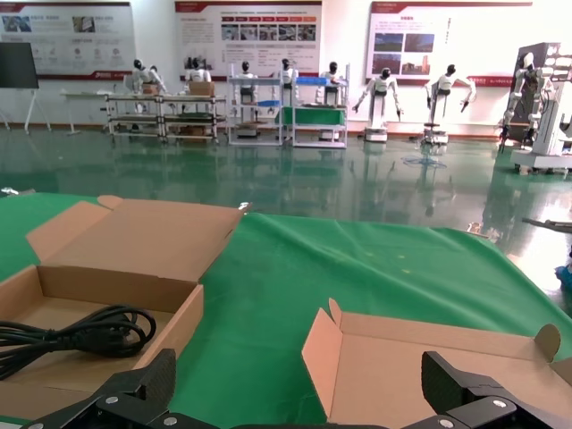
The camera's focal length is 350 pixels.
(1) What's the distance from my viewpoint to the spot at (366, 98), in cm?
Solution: approx. 459.1 centimeters
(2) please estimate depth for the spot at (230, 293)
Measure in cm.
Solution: approx. 53.8 centimeters
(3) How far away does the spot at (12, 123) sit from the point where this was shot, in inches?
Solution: approx. 181.5 inches
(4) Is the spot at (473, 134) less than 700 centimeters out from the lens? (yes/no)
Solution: yes
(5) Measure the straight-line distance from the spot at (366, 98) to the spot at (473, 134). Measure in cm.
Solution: approx. 150.6 centimeters
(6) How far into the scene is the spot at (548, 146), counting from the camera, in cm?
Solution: approx. 358.9 centimeters
